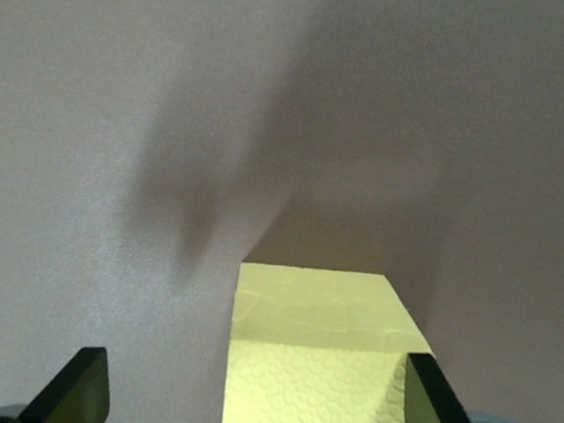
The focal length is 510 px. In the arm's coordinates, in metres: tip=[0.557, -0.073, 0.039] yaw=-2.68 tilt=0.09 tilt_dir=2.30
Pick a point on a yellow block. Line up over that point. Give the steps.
Yellow block: pixel (324, 338)
Spot straight below the gripper: (256, 378)
Error right in the picture ≈ 0.021 m
Error up in the picture ≈ 0.021 m
Picture right, in the arm's axes = (cos(yaw), sin(yaw)) = (cos(-2.68), sin(-2.68)) = (-0.895, -0.445)
Picture up, in the arm's axes = (-sin(yaw), cos(yaw)) = (0.445, -0.895)
Move = error right × picture right + error up × picture up = 0.021 × (-0.895, -0.445) + 0.021 × (0.445, -0.895) = (-0.009, -0.028) m
New position = tip + move = (0.557, -0.073) + (-0.009, -0.028) = (0.548, -0.101) m
Distance to move = √((-0.009)² + (-0.028)²) = 0.029 m
Lined up before moving (within 0.02 m)? 0.029 ≥ 0.02, so no
